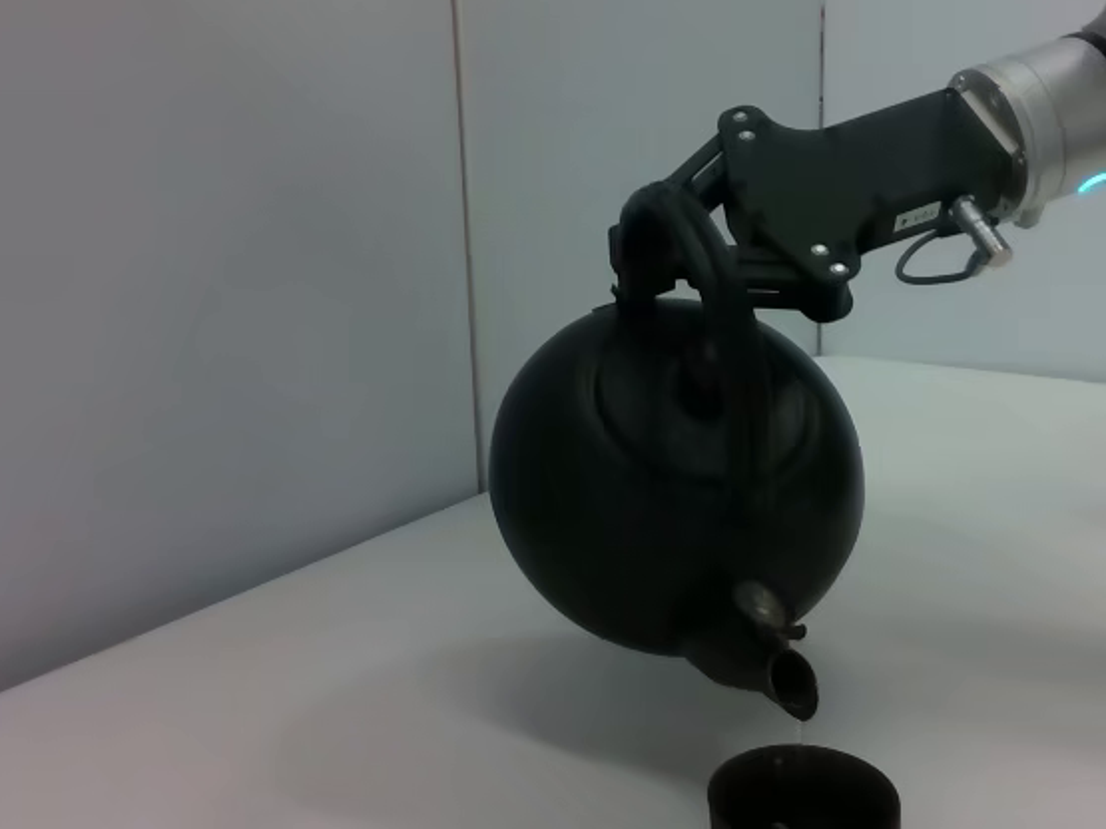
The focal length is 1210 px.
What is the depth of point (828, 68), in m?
0.92
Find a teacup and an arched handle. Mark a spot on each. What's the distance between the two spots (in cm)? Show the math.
Teacup: at (804, 800), depth ≈ 34.7 cm
Arched handle: at (714, 299), depth ≈ 35.0 cm
Gap across the image ≈ 14.4 cm
Depth gap = 35.0 - 34.7 = 0.3 cm
Straight-line distance = √(gap across the image² + depth gap²) = √(14.4² + 0.3²) = 14.4 cm
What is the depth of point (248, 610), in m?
0.53
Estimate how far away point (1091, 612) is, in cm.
49.2
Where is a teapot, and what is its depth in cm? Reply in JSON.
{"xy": [664, 501], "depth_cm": 35.6}
